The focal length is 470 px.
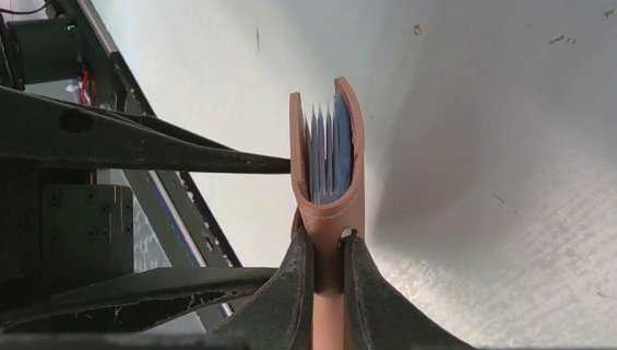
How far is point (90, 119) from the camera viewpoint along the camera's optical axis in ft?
0.49

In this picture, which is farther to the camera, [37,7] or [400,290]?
[37,7]

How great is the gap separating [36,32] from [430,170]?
1.460 ft

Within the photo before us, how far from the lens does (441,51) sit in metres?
0.18

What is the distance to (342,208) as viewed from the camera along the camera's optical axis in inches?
4.97

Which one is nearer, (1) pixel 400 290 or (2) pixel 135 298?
(2) pixel 135 298

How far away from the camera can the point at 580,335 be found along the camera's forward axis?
0.543 ft

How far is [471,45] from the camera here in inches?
6.76

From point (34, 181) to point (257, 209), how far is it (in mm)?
180

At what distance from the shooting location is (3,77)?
46.2cm

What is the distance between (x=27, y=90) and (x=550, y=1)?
0.55m

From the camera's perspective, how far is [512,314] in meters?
0.19

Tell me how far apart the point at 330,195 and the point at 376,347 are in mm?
76

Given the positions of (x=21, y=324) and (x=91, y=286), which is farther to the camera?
(x=91, y=286)

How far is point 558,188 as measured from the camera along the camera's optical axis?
0.16 m

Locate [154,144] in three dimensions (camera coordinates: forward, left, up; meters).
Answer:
(0.160, 0.051, 0.010)

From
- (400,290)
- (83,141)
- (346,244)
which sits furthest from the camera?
(400,290)

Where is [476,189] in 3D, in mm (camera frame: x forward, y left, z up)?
(186, -68, -6)

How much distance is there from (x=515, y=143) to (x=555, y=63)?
0.03 metres

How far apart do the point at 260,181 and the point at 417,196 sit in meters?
0.13

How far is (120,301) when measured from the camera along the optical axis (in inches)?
6.12

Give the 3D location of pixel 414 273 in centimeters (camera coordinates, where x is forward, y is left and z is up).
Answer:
(22.6, -5.2, -4.8)

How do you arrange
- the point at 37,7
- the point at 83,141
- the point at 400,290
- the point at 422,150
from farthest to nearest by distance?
the point at 37,7, the point at 400,290, the point at 422,150, the point at 83,141
